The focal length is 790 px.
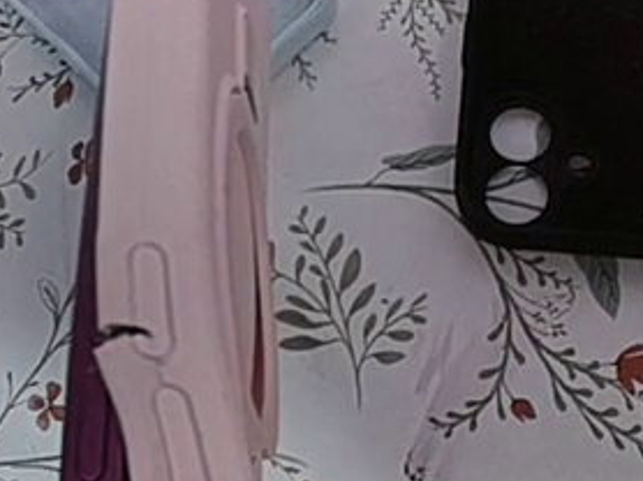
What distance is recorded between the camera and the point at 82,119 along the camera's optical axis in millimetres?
251

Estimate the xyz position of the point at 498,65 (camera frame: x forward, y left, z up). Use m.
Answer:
(0.215, -0.050, 0.049)

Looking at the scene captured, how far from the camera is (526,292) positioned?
195 millimetres

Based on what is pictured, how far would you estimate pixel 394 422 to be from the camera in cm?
19.1

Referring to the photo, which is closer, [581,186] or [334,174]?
[581,186]

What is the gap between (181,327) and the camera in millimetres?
76

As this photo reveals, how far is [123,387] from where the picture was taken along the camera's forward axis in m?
0.07

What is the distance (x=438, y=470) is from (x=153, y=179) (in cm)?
12.8

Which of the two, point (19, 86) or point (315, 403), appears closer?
point (315, 403)

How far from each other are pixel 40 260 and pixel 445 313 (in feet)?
0.41

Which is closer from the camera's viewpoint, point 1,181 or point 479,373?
point 479,373

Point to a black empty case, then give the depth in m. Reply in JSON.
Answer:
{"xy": [602, 38], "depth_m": 0.209}

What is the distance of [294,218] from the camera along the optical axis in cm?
21.8

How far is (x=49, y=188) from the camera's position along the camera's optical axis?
24.4 centimetres

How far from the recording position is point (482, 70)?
21.5 cm

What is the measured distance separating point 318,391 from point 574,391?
6.5 cm

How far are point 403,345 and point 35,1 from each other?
189mm

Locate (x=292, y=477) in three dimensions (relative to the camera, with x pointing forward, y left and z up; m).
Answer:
(0.192, 0.007, -0.059)
